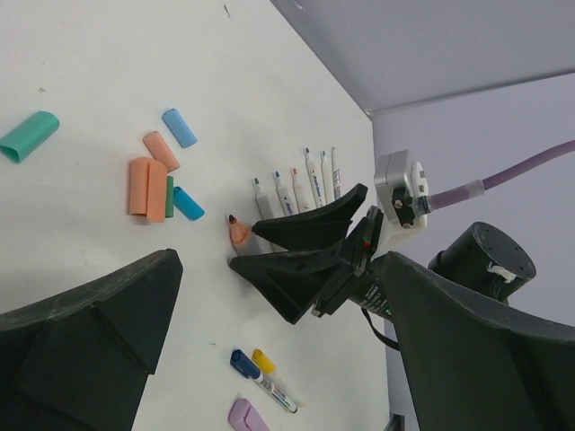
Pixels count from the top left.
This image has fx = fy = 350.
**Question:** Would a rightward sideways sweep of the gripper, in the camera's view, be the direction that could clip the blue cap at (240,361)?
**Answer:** No.

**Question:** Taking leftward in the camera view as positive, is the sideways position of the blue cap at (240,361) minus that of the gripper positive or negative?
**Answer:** Positive.

